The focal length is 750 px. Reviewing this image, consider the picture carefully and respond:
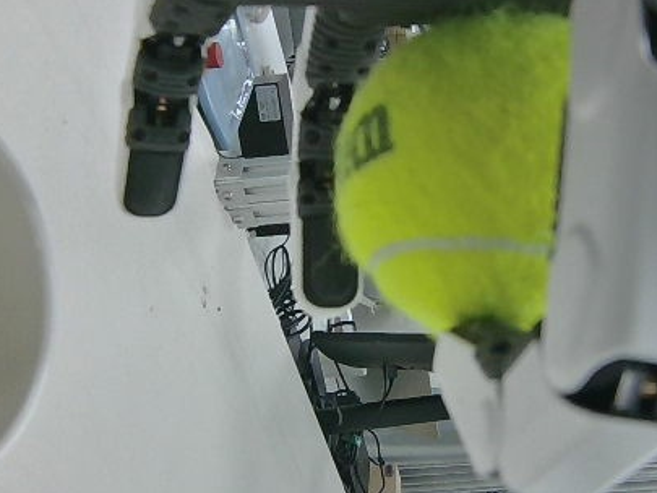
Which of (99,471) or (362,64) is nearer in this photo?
(362,64)

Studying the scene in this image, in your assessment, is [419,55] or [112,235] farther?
[112,235]

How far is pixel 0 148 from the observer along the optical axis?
207 millimetres

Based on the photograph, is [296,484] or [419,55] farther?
[296,484]

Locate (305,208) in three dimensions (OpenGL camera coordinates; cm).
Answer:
(-0.6, 1.0, -20.1)

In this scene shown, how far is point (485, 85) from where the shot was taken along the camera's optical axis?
107mm

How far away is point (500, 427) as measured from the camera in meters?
0.102

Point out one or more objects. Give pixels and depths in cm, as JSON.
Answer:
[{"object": "ball", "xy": [461, 166], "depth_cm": 10.9}]

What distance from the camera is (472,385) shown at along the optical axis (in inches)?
4.27

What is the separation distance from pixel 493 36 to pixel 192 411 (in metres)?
0.521

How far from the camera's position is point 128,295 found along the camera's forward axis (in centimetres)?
49.2

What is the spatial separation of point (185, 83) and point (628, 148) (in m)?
0.125

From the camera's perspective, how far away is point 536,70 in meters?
0.107

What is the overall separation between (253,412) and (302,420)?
22.0 centimetres

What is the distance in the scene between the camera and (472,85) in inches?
4.22

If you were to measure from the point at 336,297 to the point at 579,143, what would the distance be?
0.439 feet

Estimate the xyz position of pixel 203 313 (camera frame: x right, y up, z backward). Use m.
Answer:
(-0.102, -0.055, -0.626)

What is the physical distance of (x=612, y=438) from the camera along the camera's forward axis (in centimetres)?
8.4
